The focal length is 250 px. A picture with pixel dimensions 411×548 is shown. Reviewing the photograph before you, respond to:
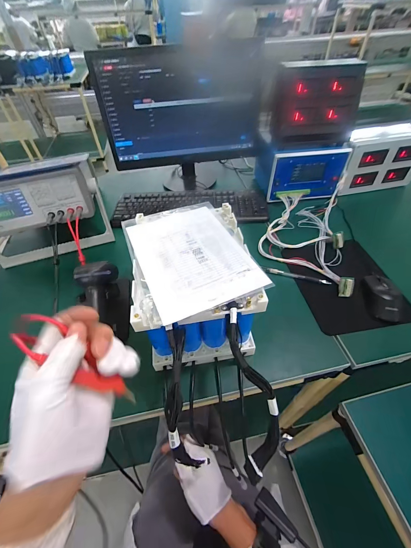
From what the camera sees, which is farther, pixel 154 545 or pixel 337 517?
pixel 337 517

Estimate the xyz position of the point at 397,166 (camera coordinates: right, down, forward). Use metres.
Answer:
(0.553, -0.309, 0.706)

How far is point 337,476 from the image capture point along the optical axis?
0.661 metres

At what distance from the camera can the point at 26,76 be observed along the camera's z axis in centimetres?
187.0

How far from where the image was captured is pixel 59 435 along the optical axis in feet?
0.578

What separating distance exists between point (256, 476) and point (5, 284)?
658 millimetres

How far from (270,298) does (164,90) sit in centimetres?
60.3

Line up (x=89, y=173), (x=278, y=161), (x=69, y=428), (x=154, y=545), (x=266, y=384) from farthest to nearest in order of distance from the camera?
(x=89, y=173), (x=278, y=161), (x=154, y=545), (x=266, y=384), (x=69, y=428)

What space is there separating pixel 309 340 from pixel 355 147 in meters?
0.534

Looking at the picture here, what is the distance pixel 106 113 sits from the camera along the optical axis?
0.651 metres

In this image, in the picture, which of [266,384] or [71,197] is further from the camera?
[71,197]

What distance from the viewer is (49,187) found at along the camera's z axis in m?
0.511

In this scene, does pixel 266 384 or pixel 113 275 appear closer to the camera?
pixel 266 384

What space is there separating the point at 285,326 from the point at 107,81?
28.19 inches

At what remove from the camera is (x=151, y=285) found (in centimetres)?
33.5

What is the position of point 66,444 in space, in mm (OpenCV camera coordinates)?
(-101, 124, 179)

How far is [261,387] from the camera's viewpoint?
0.305 meters

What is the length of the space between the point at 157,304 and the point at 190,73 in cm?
66.2

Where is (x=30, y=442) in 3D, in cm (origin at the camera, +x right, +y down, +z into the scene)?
(-11.9, 11.4, 16.7)

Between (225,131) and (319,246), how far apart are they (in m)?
0.454

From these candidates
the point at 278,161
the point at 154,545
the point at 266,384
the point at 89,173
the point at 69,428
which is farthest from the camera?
the point at 89,173

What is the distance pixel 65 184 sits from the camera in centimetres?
51.5

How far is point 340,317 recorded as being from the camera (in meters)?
0.503
